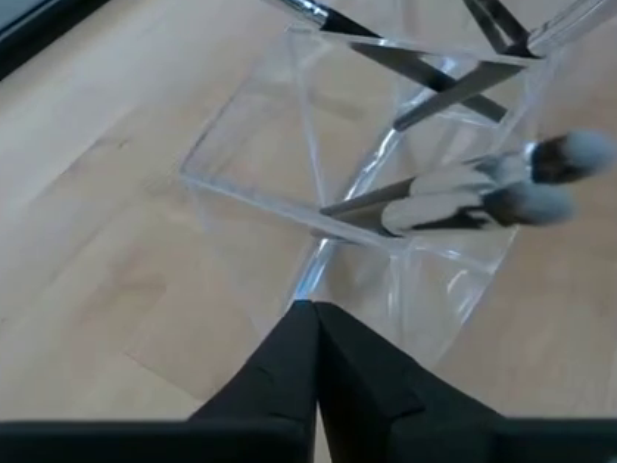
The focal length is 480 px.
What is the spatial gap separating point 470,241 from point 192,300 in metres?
0.107

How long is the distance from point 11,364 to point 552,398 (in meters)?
0.188

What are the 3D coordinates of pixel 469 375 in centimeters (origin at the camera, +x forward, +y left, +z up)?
(15.4, -5.0, -4.5)

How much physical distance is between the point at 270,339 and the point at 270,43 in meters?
0.249

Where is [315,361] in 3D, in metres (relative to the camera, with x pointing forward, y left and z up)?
(0.076, -0.001, -0.021)

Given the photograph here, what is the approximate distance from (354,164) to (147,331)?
0.111m

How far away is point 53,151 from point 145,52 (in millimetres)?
98

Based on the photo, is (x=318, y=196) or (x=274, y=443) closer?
(x=274, y=443)

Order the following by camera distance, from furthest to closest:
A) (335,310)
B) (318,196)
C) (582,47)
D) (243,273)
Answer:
(582,47)
(318,196)
(243,273)
(335,310)

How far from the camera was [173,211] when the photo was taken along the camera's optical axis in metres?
0.211

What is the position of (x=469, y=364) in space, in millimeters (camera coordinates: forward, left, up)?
(156, -50, -42)

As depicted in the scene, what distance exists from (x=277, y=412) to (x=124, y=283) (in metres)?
0.149

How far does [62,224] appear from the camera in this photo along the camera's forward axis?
0.702 ft

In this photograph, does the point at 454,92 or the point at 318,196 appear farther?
the point at 318,196

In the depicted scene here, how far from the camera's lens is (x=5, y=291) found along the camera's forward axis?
19.4 cm

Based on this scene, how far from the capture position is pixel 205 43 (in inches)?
11.90

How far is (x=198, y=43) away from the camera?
0.995 feet

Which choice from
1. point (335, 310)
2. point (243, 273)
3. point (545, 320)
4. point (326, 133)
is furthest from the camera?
point (326, 133)

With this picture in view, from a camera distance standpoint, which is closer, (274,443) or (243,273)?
(274,443)

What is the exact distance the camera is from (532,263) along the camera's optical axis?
0.176 metres

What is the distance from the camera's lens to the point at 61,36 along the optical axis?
33.6 centimetres

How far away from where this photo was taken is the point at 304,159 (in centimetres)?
21.8

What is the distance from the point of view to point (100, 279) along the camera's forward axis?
192 millimetres
